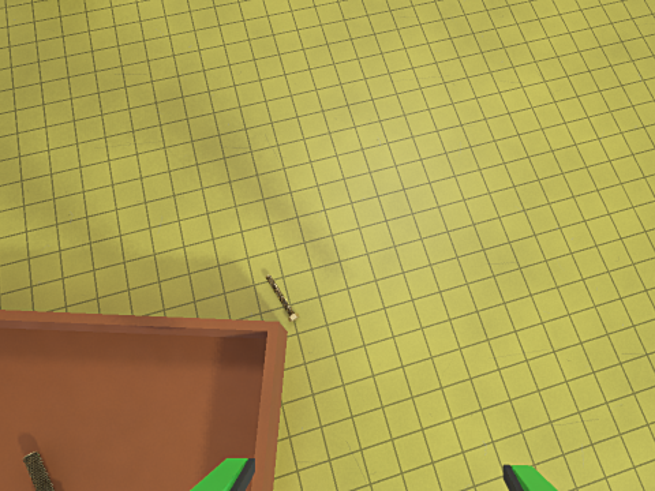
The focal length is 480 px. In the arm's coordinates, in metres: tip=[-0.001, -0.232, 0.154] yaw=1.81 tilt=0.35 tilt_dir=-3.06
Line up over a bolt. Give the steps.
Bolt: at (283, 299)
Going straight down, the gripper lands at: (370, 448)
Gap right in the image ≈ -0.043 m
Gap up in the image ≈ 0.065 m
Image right, in the arm's axes = (cos(yaw), sin(yaw)) = (cos(1.81), sin(1.81)) = (-0.237, 0.972)
Image up, in the arm's axes = (-sin(yaw), cos(yaw)) = (-0.972, -0.237)
Move = gap right * image right + gap up * image up = -0.043 * (-0.237, 0.972) + 0.065 * (-0.972, -0.237) = (-0.053, -0.057) m
Target = tip + move = (-0.001, -0.232) + (-0.053, -0.057) = (-0.054, -0.289) m
Distance to move = sqrt((-0.053)^2 + (-0.057)^2) = 0.078 m
Lined up before the move (within 0.02 m)? 0.078 >= 0.02, so no
